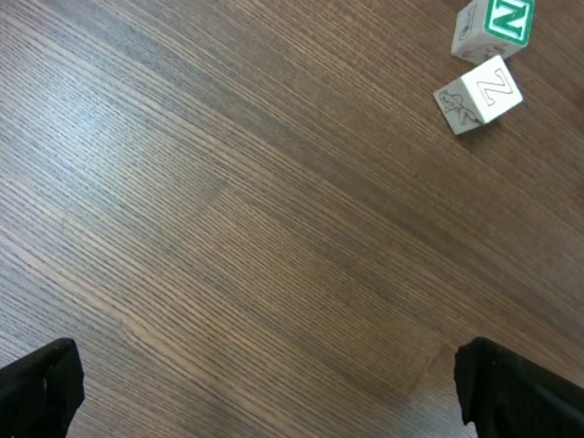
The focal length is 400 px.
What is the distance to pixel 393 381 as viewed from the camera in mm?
241

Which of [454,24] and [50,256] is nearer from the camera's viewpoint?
[50,256]

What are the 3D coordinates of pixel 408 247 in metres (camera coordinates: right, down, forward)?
(0.072, 0.018, 0.248)

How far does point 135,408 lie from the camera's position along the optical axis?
0.682 feet

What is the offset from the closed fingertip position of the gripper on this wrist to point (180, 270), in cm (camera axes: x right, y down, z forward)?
(-5.7, -0.5, 12.2)

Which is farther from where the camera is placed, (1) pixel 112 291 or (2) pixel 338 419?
(2) pixel 338 419

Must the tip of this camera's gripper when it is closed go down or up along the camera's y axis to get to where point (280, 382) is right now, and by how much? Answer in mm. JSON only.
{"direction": "down", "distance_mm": 60}

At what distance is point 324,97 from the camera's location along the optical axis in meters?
0.241

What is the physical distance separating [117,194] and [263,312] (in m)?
0.104

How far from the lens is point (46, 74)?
0.679 ft

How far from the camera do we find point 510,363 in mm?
80

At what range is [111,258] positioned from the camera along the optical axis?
0.209 m

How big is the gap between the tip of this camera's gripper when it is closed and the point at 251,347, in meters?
0.135

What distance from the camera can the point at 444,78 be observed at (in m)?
0.259

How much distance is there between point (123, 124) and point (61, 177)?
4.3 cm

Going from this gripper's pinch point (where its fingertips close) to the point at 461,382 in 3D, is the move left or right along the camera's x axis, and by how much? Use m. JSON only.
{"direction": "right", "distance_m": 0.046}

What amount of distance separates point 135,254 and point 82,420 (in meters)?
0.091

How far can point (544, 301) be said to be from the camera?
0.875 feet

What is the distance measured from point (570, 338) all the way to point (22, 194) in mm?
348

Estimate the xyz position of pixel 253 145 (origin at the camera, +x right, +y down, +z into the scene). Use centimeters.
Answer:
(-2.3, -4.3, 23.0)

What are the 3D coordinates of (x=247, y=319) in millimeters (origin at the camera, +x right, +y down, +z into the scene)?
(-25, 57, 223)

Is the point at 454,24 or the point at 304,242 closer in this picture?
the point at 304,242

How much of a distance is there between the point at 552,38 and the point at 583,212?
0.123m

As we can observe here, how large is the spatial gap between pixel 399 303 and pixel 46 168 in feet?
0.706

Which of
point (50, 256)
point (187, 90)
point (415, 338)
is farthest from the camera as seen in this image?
point (415, 338)

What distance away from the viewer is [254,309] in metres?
0.225

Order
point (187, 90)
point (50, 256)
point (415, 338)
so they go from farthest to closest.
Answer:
1. point (415, 338)
2. point (187, 90)
3. point (50, 256)
